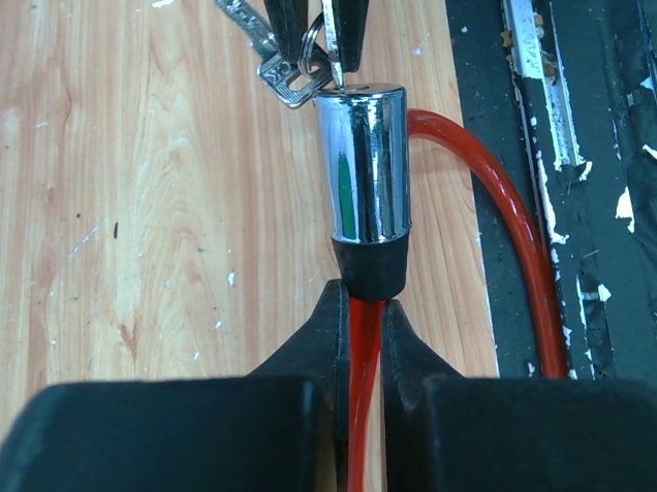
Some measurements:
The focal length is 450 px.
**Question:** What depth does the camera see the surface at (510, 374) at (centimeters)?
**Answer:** Relative to the camera, the surface at (510, 374) sits at a depth of 20.8 centimeters.

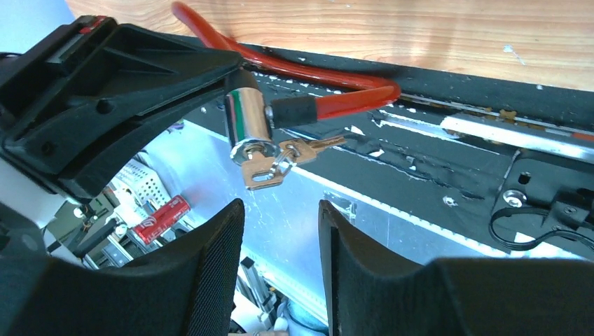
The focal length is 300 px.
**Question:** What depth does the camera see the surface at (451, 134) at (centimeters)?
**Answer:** Relative to the camera, the surface at (451, 134) sits at a depth of 23.3 centimeters.

